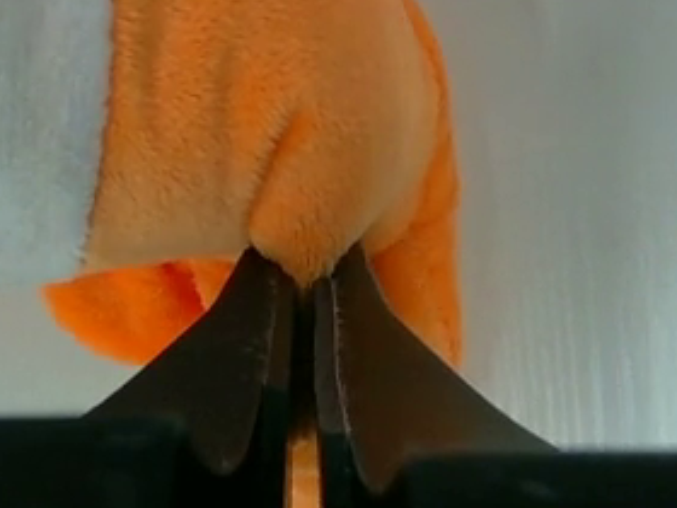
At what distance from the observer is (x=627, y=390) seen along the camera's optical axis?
16.5 cm

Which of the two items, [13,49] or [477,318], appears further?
[477,318]

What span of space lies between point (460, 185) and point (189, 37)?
6.0cm

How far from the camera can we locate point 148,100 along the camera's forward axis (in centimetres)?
12.2

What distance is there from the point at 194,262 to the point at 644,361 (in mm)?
77

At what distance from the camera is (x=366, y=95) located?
12.7cm

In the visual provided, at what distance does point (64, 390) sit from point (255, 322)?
9.5 centimetres

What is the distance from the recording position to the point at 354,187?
0.127 m

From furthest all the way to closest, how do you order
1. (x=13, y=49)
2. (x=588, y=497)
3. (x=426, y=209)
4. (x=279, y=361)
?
(x=426, y=209) > (x=13, y=49) > (x=279, y=361) > (x=588, y=497)

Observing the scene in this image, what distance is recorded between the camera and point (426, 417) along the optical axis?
0.266 ft

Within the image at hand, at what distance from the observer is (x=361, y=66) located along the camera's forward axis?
0.127 metres

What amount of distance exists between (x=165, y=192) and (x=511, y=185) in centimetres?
6.3

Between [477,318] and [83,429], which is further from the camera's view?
[477,318]

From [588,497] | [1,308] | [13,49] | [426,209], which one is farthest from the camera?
[1,308]

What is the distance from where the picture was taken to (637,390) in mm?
164

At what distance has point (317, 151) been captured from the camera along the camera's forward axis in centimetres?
12.5

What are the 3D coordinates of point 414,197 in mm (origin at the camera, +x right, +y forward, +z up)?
(12, 145, 9)

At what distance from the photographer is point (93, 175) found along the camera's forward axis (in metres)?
0.123

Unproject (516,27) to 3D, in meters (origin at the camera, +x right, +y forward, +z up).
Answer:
(0.029, 0.154, 0.037)

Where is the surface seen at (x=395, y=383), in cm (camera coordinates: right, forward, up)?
(0.5, 8.8, -1.2)

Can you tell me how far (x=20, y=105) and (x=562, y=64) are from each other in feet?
0.283

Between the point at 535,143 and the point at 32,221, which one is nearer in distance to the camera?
the point at 32,221

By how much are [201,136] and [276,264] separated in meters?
0.020
